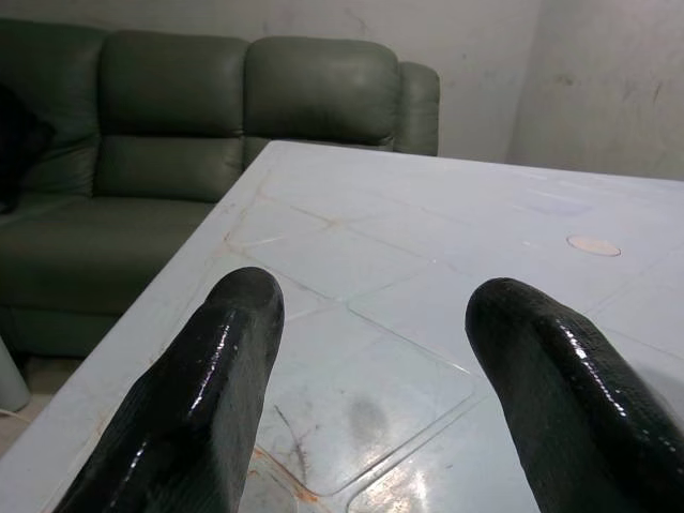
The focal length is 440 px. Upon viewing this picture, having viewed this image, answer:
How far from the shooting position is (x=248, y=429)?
0.253ft

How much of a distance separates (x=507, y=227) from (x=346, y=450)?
1.175 feet

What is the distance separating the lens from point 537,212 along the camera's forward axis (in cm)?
53.9

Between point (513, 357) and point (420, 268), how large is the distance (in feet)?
0.925

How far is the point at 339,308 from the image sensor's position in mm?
296

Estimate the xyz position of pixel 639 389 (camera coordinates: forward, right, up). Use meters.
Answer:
(0.063, 0.043, -0.019)

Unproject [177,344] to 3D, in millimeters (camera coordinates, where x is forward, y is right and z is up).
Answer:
(70, -26, -14)

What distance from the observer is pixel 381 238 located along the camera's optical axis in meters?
0.420

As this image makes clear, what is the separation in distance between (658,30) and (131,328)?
1295mm

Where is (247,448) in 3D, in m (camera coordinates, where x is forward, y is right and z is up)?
(0.078, -0.017, -0.034)

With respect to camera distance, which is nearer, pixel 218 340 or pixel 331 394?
pixel 218 340

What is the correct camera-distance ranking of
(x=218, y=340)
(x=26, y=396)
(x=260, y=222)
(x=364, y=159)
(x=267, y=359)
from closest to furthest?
(x=218, y=340) < (x=267, y=359) < (x=260, y=222) < (x=364, y=159) < (x=26, y=396)

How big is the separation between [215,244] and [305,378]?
192 mm

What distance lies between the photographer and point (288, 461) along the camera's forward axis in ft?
0.601

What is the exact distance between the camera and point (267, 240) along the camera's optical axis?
39.6 cm

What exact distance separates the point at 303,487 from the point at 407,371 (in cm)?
9.0

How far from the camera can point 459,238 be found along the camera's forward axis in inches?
17.14

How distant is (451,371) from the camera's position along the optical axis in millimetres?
244

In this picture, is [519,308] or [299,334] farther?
[299,334]

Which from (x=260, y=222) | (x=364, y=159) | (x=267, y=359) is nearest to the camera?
(x=267, y=359)

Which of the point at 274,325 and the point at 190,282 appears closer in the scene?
the point at 274,325

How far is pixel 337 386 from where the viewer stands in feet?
0.745

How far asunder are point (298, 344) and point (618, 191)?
66.5 centimetres
